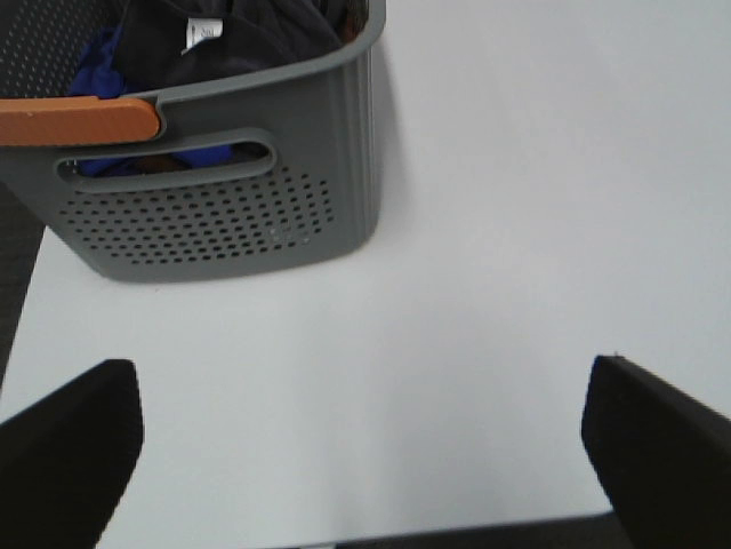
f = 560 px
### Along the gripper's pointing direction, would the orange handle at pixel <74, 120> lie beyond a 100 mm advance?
Yes

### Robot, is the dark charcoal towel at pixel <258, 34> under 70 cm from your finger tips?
Yes

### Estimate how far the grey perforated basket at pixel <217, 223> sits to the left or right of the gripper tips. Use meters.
Left: 0.092 m

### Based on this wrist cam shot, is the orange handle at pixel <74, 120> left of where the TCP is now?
Yes

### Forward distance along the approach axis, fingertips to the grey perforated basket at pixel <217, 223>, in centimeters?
25.3 cm

